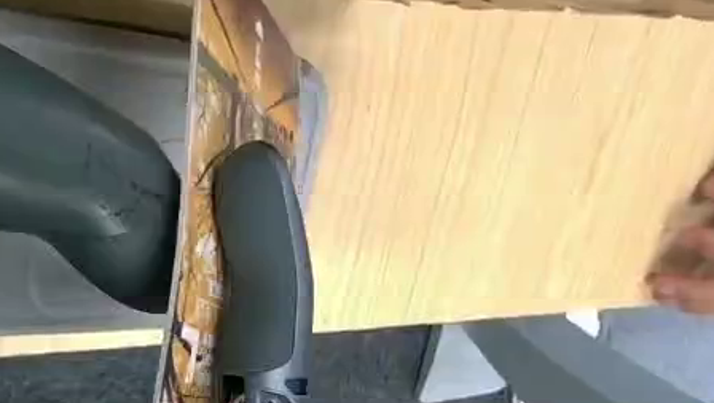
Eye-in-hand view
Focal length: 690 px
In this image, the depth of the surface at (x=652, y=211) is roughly 41.2 cm.
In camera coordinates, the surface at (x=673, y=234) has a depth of 43.3 cm.
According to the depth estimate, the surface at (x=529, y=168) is 34.1 cm from the camera.
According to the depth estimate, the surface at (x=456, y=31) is 29.6 cm from the camera.
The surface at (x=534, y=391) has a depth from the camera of 134.5 cm.
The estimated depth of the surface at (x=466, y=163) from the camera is 31.7 cm.
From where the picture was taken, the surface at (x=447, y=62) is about 29.7 cm away.
